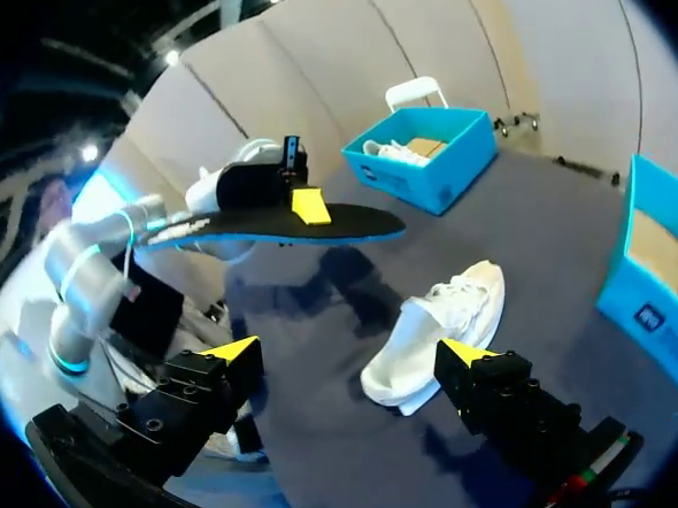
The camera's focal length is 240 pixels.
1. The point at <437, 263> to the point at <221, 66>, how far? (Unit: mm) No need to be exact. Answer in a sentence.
The real-world distance between the point at <437, 263> and the point at <221, 66> is approximately 1713 mm.
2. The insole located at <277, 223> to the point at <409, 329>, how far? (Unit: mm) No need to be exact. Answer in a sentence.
The real-world distance between the insole located at <277, 223> and the point at <409, 329> is approximately 240 mm.
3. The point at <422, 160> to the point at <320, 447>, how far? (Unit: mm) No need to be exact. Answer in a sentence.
The real-world distance between the point at <422, 160> and the point at <320, 447> is approximately 688 mm.
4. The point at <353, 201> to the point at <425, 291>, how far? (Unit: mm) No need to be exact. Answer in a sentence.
The real-world distance between the point at <353, 201> and the point at <425, 291> is approximately 425 mm.
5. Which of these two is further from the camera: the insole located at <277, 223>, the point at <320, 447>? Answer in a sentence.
Of the pair the insole located at <277, 223> and the point at <320, 447>, the one farther out is the point at <320, 447>.
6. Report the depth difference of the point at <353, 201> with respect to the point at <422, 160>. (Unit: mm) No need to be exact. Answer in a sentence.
The camera's distance to the point at <353, 201> is greater than its distance to the point at <422, 160> by 204 mm.
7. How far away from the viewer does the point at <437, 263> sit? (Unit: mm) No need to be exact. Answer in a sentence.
The estimated depth of the point at <437, 263> from the camera is 467 mm.
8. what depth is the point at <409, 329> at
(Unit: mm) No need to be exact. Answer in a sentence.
Looking through the camera, the point at <409, 329> is about 324 mm away.
